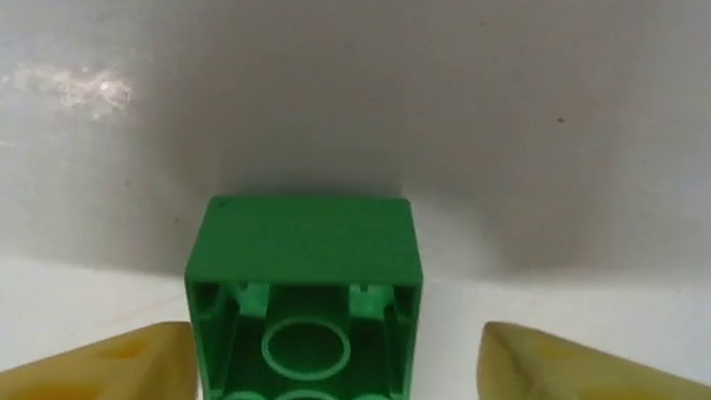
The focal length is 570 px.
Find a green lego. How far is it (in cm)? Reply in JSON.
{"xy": [304, 284], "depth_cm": 7.6}
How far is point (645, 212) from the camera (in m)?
0.10
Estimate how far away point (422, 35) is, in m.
0.08
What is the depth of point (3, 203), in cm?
9.8
